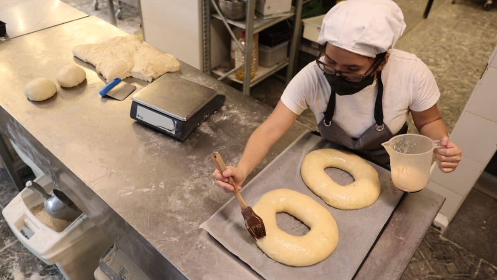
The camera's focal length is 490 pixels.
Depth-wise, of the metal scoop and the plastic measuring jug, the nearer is the plastic measuring jug.
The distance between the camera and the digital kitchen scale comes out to 1.6 m.
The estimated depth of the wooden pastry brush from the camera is 1.2 m.
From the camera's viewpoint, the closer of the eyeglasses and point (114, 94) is the eyeglasses.
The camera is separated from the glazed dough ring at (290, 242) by 1.2 m.
